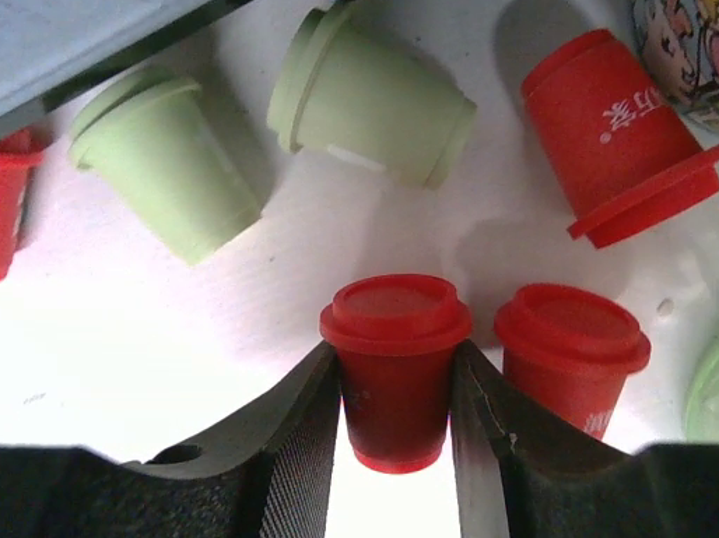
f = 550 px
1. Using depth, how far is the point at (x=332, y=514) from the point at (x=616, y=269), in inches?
approximately 4.4 inches
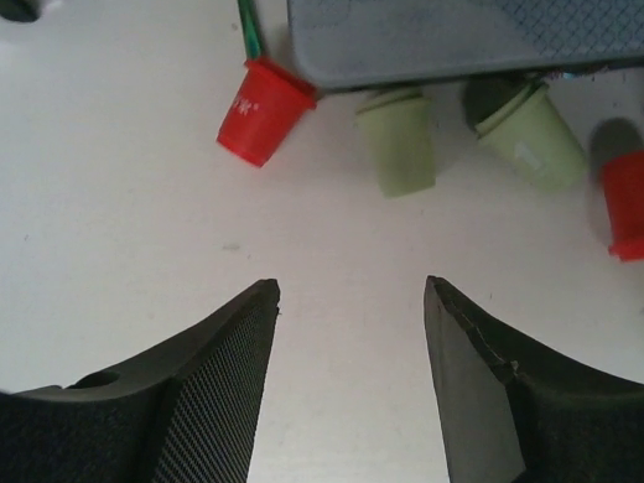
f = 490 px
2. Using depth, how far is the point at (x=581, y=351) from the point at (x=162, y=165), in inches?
approximately 8.6 inches
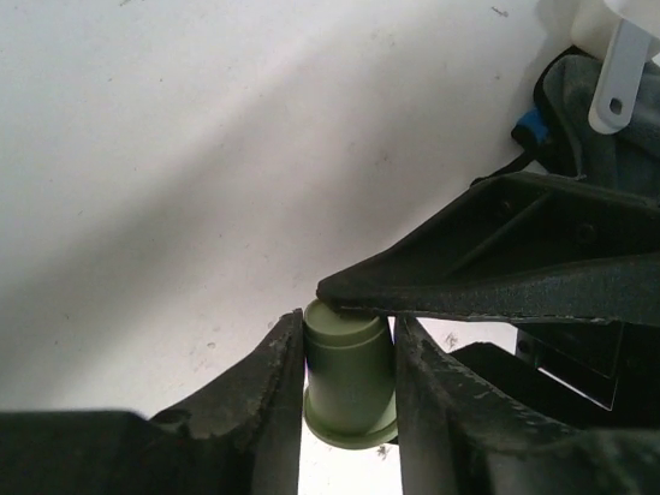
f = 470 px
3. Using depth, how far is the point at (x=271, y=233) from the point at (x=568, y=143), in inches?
approximately 8.7 inches
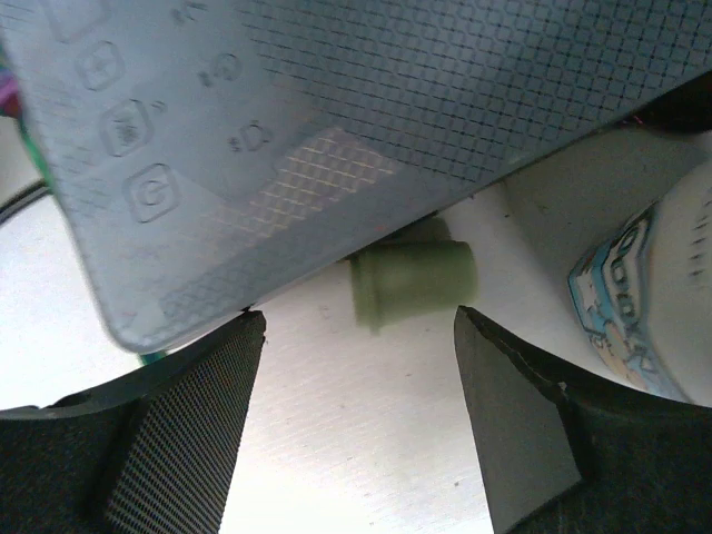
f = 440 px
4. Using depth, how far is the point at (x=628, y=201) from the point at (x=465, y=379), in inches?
approximately 3.6 inches
